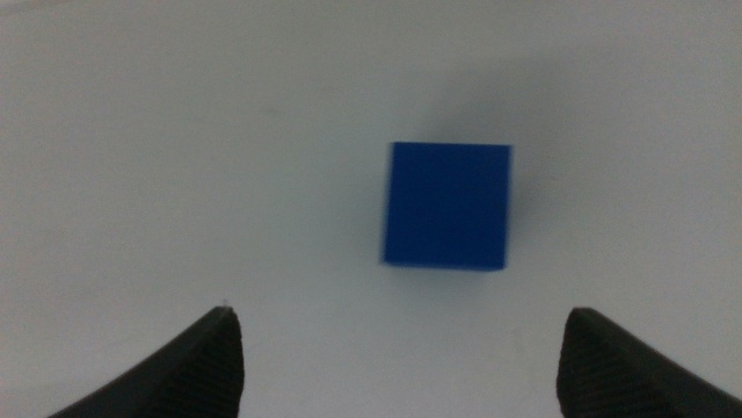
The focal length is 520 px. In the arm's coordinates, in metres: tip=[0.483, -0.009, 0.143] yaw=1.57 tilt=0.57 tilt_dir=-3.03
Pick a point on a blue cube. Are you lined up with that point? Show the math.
Blue cube: pixel (449, 179)
Going straight down, the gripper lands at: (402, 339)
Offset right in the picture ≈ 0.020 m
Offset up in the picture ≈ 0.063 m
Picture right, in the arm's axes = (cos(yaw), sin(yaw)) = (cos(1.57), sin(1.57)) = (0.001, 1.000)
Picture up, in the arm's axes = (-sin(yaw), cos(yaw)) = (-1.000, 0.001)
Move = offset right × picture right + offset up × picture up = 0.020 × (0.001, 1.000) + 0.063 × (-1.000, 0.001) = (-0.063, 0.020) m
Goal = tip + move = (0.483, -0.009) + (-0.063, 0.020) = (0.420, 0.011) m
Distance to move = √((-0.063)² + 0.020²) = 0.066 m
Lined up (within 0.02 m)? 0.066 ≥ 0.02, so no
